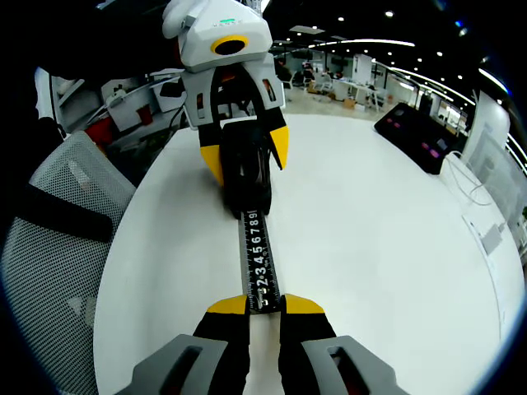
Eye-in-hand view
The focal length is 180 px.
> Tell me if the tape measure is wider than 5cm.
No.
